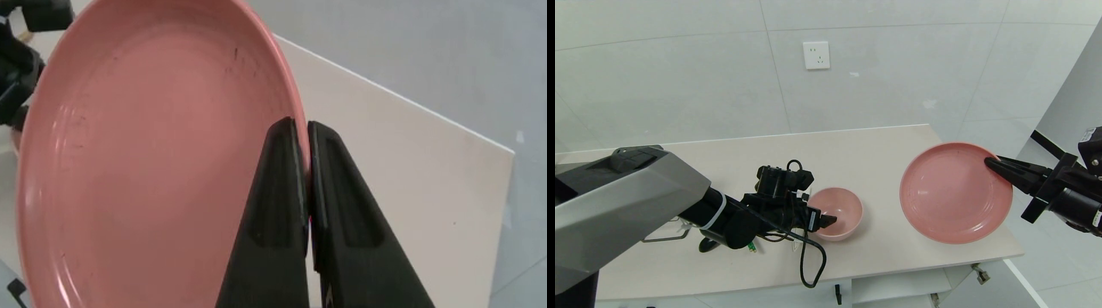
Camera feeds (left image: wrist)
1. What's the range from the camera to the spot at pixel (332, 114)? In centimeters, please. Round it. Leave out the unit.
67
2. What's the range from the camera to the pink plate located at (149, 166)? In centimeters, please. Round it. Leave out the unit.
17
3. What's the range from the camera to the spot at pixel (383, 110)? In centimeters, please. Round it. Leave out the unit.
69
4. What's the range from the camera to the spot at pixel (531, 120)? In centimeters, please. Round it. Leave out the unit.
60
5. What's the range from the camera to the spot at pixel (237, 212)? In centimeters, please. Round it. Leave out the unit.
14
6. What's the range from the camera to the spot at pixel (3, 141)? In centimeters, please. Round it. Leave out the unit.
47
